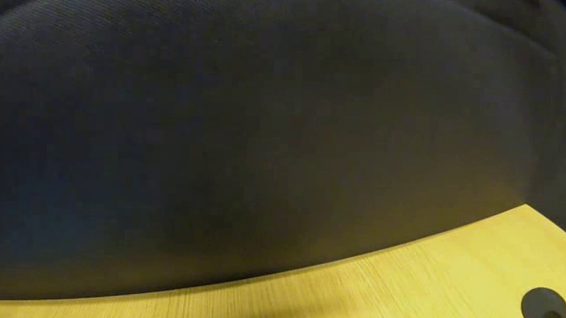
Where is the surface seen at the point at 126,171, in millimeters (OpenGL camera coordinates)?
(-77, -4, -126)

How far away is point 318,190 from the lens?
16.5cm

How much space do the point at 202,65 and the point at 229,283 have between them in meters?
0.182

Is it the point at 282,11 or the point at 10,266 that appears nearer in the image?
the point at 282,11

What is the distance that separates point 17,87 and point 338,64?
0.151 meters

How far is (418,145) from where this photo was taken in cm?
16.5

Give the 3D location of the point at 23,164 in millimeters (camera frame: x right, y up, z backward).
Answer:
(-133, 6, -103)

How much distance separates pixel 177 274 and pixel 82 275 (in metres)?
0.077

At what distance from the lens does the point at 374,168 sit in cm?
16.6

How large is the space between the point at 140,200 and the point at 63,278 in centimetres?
12.2

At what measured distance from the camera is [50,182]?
0.114 metres

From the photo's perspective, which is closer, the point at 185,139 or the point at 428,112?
the point at 185,139

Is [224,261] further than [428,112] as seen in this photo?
Yes

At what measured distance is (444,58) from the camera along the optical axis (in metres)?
0.138

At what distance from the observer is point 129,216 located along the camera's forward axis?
141mm

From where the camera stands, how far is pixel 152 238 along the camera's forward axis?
15.4 centimetres

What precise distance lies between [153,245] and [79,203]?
0.189 ft

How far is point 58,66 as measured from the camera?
0.295 ft

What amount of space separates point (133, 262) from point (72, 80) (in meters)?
0.141

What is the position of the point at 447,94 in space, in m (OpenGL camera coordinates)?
(0.102, 0.051, -0.151)

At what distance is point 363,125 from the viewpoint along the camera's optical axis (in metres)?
0.148
